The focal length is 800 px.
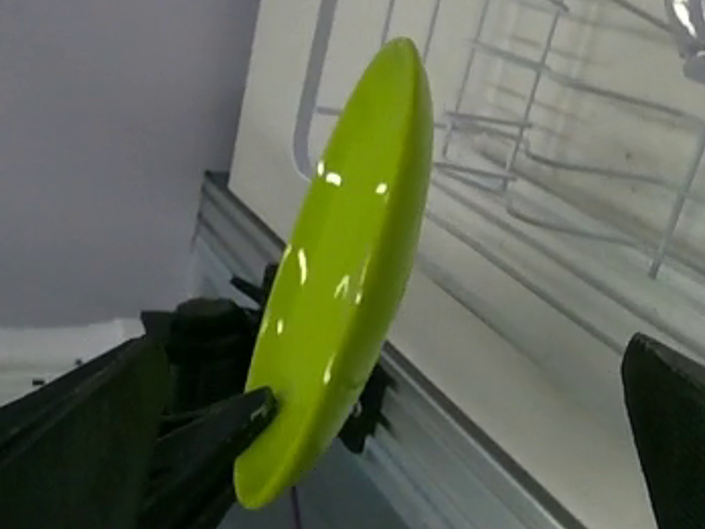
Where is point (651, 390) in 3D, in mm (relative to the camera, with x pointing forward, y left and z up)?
(127, -48, -20)

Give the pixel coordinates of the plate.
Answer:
(343,262)

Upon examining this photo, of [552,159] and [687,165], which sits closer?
[687,165]

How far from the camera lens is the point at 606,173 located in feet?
1.276

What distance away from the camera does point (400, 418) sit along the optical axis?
1.796ft

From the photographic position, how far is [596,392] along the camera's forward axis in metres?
0.401

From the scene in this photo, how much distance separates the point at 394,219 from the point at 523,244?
0.270 m

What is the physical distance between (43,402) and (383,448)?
47.3 centimetres

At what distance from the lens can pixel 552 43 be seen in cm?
42.8

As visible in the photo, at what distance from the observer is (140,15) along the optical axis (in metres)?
0.764

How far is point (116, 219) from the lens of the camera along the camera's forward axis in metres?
0.844

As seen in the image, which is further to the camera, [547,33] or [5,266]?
[5,266]

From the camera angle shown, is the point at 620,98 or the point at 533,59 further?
the point at 533,59

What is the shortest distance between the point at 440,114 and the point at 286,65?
0.813 ft

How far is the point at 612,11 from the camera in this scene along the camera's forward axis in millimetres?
389

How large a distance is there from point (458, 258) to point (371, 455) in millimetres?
169

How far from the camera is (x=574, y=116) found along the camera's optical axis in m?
0.414

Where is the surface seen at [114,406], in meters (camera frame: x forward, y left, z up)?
(0.122, 0.035, -0.021)
